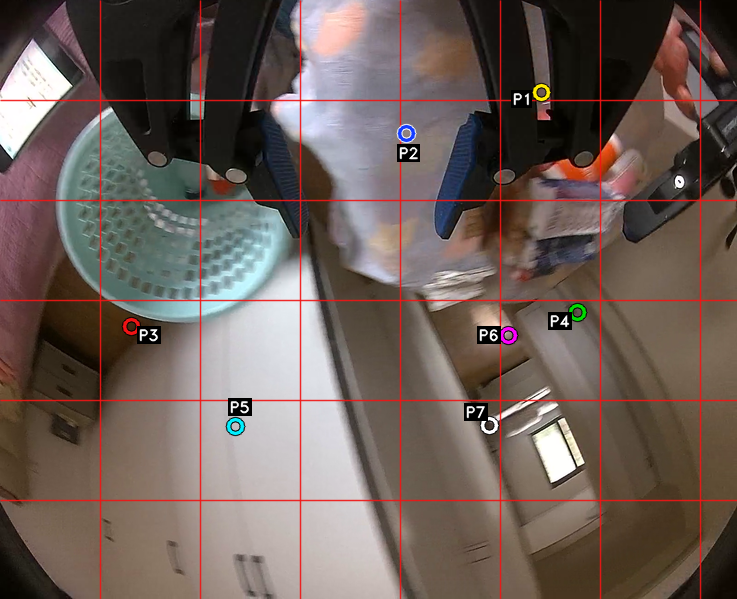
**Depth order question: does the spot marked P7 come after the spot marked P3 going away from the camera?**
Yes.

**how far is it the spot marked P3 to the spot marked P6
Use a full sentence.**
A straight line from the spot marked P3 to the spot marked P6 would be 309.4 cm long.

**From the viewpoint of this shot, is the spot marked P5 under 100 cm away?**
Yes.

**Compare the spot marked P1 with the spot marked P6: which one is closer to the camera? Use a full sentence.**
Of the spot marked P1 and the spot marked P6, the lower depth value goes to the spot marked P1.

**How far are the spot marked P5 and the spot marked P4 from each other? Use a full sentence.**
A straight line from the spot marked P5 to the spot marked P4 would be 256.4 cm long.

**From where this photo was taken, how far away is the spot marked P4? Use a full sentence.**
In camera coordinates, the spot marked P4 has a depth of 198.9 cm.

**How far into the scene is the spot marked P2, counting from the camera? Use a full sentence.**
The spot marked P2 sits 20.8 cm from the camera.

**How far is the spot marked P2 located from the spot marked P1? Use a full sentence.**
A straight line from the spot marked P2 to the spot marked P1 would be 16.3 cm long.

